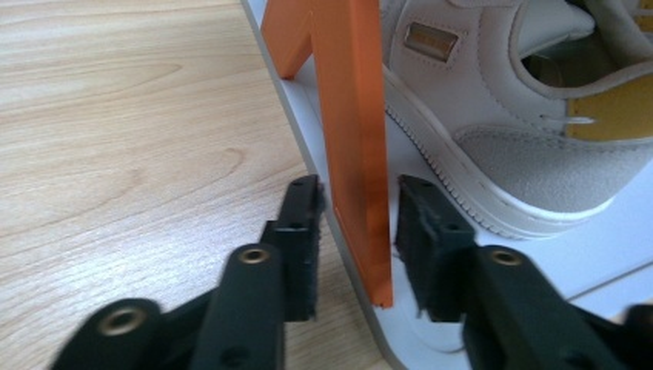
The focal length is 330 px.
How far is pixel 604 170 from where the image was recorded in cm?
9.9

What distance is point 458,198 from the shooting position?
0.13 meters

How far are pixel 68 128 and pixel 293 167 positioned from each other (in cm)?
9.8

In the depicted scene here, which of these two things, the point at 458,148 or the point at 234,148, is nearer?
the point at 458,148

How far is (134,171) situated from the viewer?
0.13 meters

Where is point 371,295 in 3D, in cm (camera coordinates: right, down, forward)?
(1.5, 3.5, 10.4)

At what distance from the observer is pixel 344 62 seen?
3.19 inches

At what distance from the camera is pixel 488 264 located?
0.214 ft

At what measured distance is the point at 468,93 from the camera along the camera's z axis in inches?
4.53

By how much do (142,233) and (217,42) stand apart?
11.2cm

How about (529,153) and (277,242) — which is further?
(529,153)

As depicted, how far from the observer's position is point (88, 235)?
119 millimetres

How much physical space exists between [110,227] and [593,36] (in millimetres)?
182

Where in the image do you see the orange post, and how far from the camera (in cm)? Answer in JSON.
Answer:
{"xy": [350, 116], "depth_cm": 8.4}

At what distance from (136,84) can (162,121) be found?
2.8 centimetres

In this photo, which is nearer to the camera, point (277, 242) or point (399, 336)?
point (277, 242)

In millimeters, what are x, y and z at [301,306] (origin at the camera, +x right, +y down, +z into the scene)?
(-5, 28, 76)

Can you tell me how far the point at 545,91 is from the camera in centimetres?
9.5
